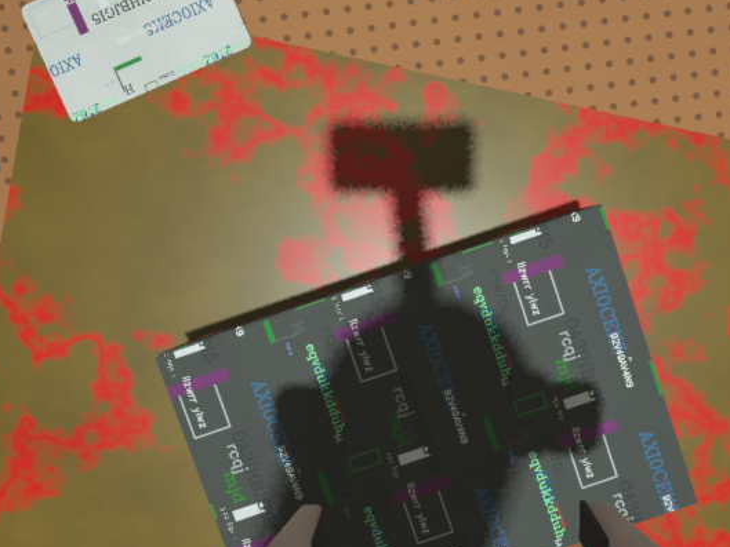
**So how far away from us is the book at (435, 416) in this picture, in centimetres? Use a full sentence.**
The estimated depth of the book at (435, 416) from the camera is 22.2 centimetres.

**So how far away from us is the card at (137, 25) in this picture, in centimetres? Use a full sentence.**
The estimated depth of the card at (137, 25) from the camera is 25.9 centimetres.

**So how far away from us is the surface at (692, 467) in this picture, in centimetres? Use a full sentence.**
The estimated depth of the surface at (692, 467) from the camera is 24.9 centimetres.

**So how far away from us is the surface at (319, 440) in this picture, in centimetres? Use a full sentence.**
The estimated depth of the surface at (319, 440) from the camera is 22.6 centimetres.

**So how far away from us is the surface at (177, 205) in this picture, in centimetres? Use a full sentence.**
The estimated depth of the surface at (177, 205) from the camera is 26.3 centimetres.

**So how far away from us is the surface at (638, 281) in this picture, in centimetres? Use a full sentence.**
The estimated depth of the surface at (638, 281) from the camera is 24.7 centimetres.

